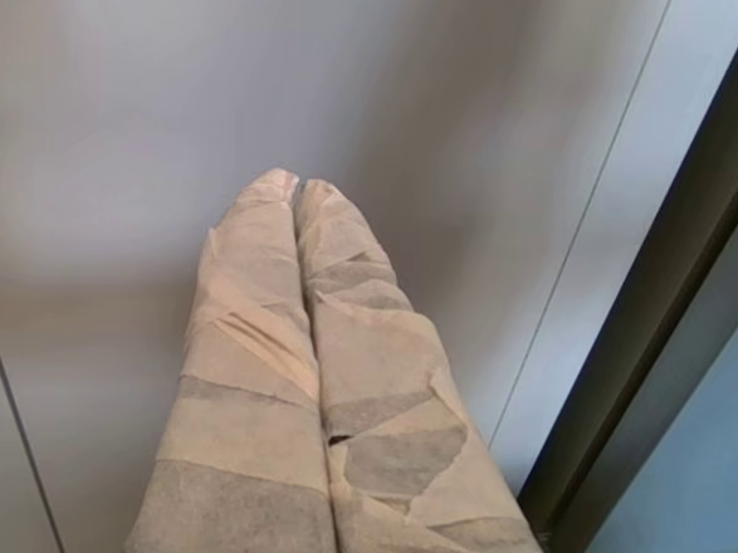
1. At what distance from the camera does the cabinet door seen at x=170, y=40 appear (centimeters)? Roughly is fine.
43
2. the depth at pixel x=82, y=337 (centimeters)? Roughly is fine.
58
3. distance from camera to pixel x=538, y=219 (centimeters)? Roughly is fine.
66
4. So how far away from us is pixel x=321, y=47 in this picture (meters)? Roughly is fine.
0.47
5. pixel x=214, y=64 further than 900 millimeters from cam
Nope
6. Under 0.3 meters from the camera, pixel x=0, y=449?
Nope
